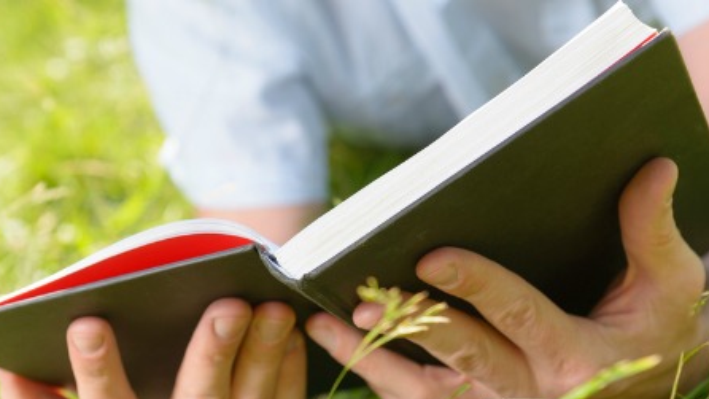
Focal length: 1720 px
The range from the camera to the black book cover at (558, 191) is 24.8 inches.
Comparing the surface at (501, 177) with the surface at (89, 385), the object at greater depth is the surface at (89, 385).
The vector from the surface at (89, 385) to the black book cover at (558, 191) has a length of 8.2 inches.
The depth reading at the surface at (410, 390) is 27.9 inches.
